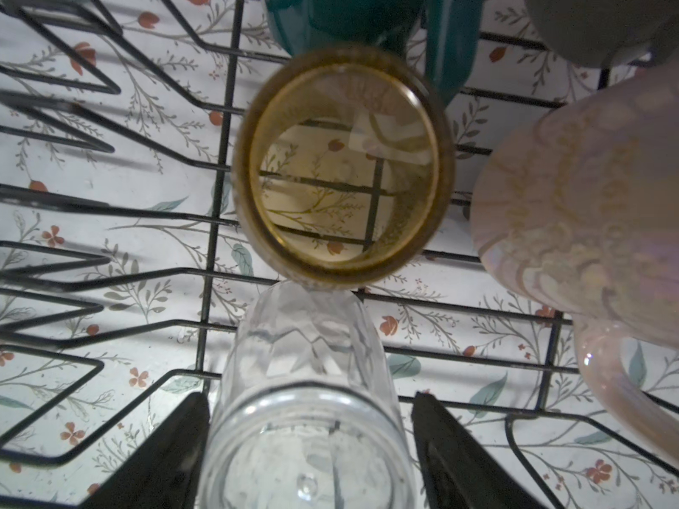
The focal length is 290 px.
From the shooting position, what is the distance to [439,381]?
18.7 centimetres

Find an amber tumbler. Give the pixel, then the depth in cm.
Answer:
(343, 166), 16.6 cm

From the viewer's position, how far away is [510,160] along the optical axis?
0.131 m

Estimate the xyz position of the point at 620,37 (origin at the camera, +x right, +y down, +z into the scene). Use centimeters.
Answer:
(12.4, -9.0, 13.8)

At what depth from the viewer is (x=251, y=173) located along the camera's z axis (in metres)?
0.063

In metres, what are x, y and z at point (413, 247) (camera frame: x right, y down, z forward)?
(0.018, -0.002, 0.072)

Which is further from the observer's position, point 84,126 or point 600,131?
point 84,126

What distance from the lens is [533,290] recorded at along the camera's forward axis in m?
0.132

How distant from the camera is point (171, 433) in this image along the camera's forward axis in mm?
71

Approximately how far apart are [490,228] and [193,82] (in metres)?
0.172

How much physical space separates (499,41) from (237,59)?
149 millimetres

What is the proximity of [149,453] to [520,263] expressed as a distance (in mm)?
141

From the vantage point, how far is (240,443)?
2.95 inches

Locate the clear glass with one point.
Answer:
[304,348]

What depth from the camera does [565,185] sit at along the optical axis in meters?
0.102

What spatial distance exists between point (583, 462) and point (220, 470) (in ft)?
0.792

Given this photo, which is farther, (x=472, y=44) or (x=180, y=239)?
(x=180, y=239)

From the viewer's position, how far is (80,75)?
144 millimetres
